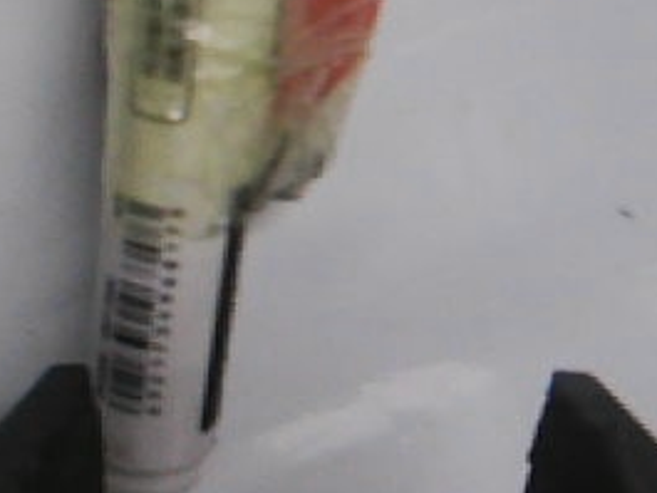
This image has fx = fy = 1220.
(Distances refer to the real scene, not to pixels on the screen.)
1. distance pixel (164,365) and pixel (256,464)
Round it.
approximately 4cm
2. distance pixel (241,201) and pixel (653,87)
Round it.
approximately 7cm
3. distance pixel (343,229) and pixel (554,219)
Round it.
approximately 3cm
4. How far into the scene is pixel (467,120), counting from the camera? Round it.
approximately 15cm
5. From where the camera sits, does pixel (241,201) lie nearer than pixel (653,87)?
yes
6. For this image, determine the depth of pixel (554,219). Round it.
approximately 16cm
7. Could you estimate how far pixel (343,229) is from the camera? Round it.
approximately 15cm
